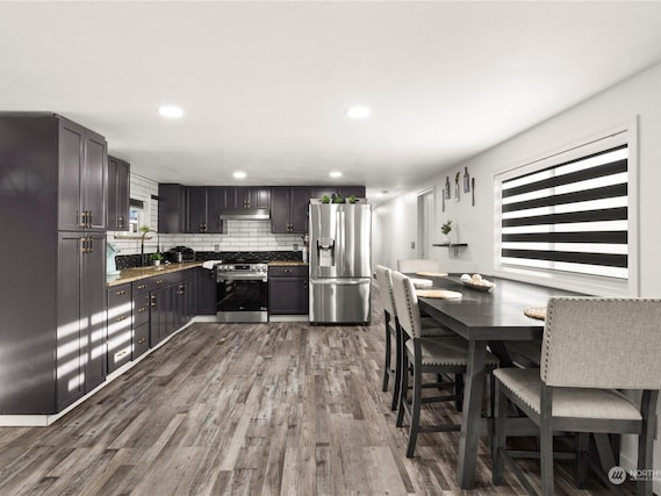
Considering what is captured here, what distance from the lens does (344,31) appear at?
1.66m

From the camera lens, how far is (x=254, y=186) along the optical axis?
5.90m

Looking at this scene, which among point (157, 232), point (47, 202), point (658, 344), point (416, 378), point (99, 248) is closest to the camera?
point (658, 344)

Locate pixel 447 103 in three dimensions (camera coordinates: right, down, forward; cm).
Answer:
(80, -98, 253)

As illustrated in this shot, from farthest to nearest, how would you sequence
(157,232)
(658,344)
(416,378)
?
(157,232) > (416,378) > (658,344)

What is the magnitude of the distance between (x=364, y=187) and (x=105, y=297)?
4.16 meters

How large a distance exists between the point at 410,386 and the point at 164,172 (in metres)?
3.99

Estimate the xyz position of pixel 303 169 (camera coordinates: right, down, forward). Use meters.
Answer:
(-0.34, -1.00, 4.69)

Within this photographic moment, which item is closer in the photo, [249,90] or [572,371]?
[572,371]

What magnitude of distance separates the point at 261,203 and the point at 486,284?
13.3 feet

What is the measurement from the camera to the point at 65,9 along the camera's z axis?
4.83ft

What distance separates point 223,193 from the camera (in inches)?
232

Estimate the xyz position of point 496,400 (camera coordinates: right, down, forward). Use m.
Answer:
(0.91, 0.84, 2.05)

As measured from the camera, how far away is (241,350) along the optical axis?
4.21m

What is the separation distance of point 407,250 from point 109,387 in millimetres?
5554

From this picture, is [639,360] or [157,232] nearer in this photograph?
[639,360]

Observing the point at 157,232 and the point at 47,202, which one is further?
the point at 157,232

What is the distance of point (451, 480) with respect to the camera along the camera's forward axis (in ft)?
6.38

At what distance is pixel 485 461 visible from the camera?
213 centimetres

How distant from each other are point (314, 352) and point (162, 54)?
10.6ft

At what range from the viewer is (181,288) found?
4.97m

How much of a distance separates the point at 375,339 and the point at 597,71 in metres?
3.51

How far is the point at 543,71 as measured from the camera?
2.06m
